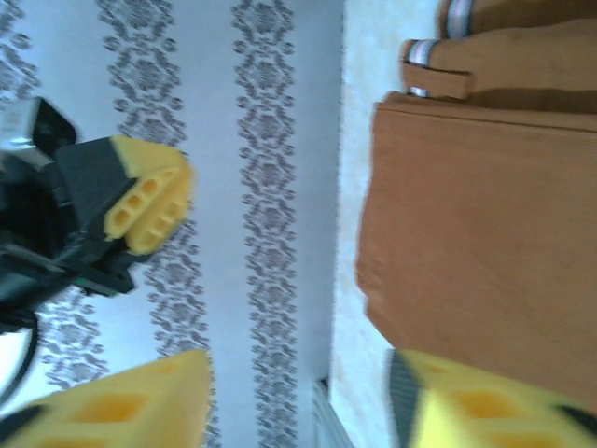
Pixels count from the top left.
What's the distance between the surface at (156, 101) and the cloth at (485, 234)?
=> 14.3 inches.
From the viewpoint of this shot, is the cloth at (485, 234) under 3.3 inches away?
=> No.
Hey, which is nearer the camera, the surface at (431, 77) or the surface at (546, 414)?
=> The surface at (546, 414).
Would the surface at (156, 101) be more than 30 inches from the camera in this shot?
=> No.
Say which is nearer to the lens: the surface at (568, 241) or the surface at (304, 13).
=> The surface at (568, 241).
The surface at (304, 13) and the surface at (568, 241): distance?
=> 15.2 inches.
